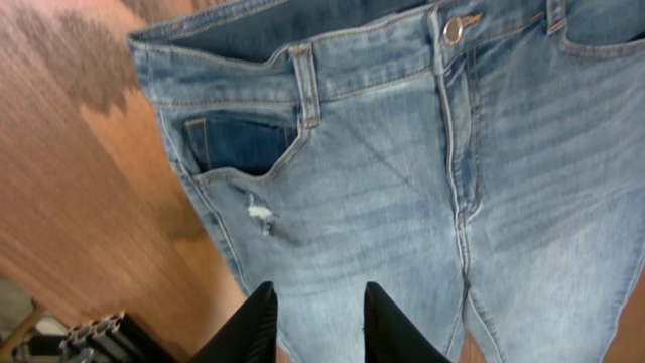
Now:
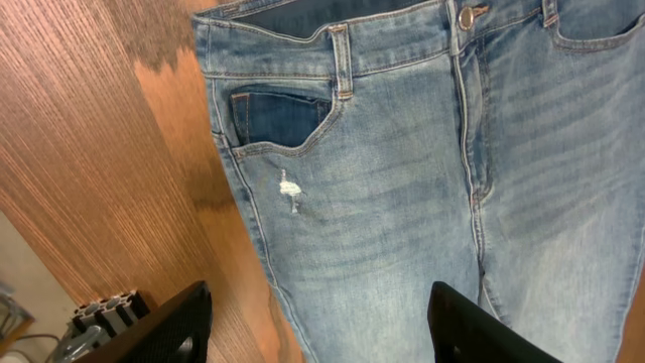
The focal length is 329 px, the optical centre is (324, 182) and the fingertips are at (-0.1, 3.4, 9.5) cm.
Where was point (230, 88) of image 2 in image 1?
[181, 118]
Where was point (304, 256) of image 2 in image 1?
[280, 274]
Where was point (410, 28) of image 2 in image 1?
[387, 45]
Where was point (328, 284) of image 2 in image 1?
[306, 298]
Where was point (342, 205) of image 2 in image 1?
[317, 225]
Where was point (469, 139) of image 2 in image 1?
[455, 160]
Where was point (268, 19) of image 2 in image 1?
[219, 38]
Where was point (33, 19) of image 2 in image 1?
out of view
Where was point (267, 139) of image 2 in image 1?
[230, 165]
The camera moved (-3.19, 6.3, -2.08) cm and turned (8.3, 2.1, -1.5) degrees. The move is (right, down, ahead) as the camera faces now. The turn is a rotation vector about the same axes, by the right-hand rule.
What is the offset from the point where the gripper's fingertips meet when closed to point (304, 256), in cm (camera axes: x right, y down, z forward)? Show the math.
In image 1: (280, 274)
Lens distortion: small
Corrected for the turn = (280, 274) rotated by (-8.3, -2.1, 1.5) degrees = (262, 327)
Disparity in y = 327 - 256 = 71 px
Pixels from centre = 327 - 182 = 145 px
Depth = (focal length * move down - pixels from centre * move ahead) / disparity = (329 * 6.3 - 145 * (-2.08)) / 71 = (2072.7 - (-301.6)) / 71 = 2374.3 / 71 = 33.4 cm
Right of the camera = (x - centre x) * depth / focal length = (304 - 324) * 33.4 / 329 = -2.0 cm
Down from the camera = (y - centre y) * depth / focal length = (256 - 182) * 33.4 / 329 = 7.5 cm
From the fingertips = (right, down, depth) - fingertips = (-2.0, 7.5, 33.4) - (-0.1, 3.4, 9.5) = (-1.9, 4.1, 23.9) cm
Between the fingers? no
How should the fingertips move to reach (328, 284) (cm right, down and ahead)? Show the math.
In image 1: (306, 298)
Lens distortion: small
Corrected for the turn = (306, 298) rotated by (-8.3, -2.1, 1.5) degrees = (288, 355)
Disparity in y = 355 - 284 = 71 px
Pixels from centre = 355 - 182 = 173 px
Depth = (focal length * move down - pixels from centre * move ahead) / disparity = (329 * 6.3 - 173 * (-2.08)) / 71 = (2072.7 - (-359.84)) / 71 = 2432.54 / 71 = 34.3 cm
Right of the camera = (x - centre x) * depth / focal length = (328 - 324) * 34.3 / 329 = 0.4 cm
Down from the camera = (y - centre y) * depth / focal length = (284 - 182) * 34.3 / 329 = 10.6 cm
From the fingertips = (right, down, depth) - fingertips = (0.4, 10.6, 34.3) - (-0.1, 3.4, 9.5) = (0.5, 7.2, 24.8) cm
Between the fingers? no
